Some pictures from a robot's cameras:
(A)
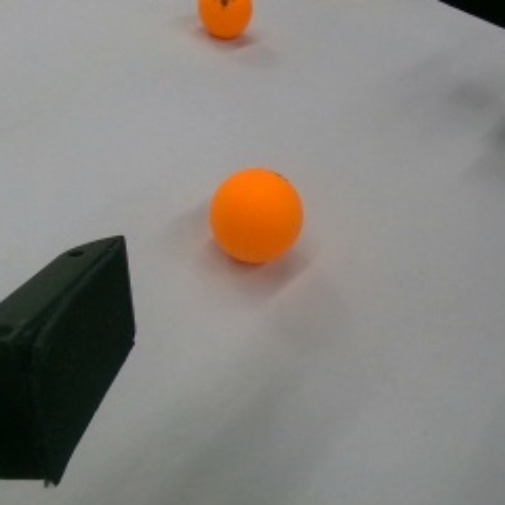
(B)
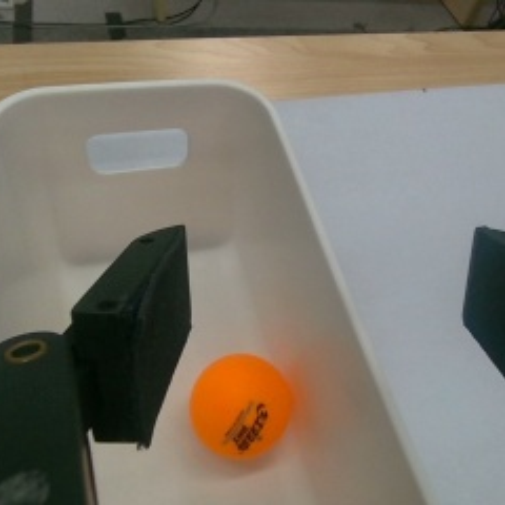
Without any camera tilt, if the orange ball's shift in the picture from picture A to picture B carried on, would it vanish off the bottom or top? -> bottom
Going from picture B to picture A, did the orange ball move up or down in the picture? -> up
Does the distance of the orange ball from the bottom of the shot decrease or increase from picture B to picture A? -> increase
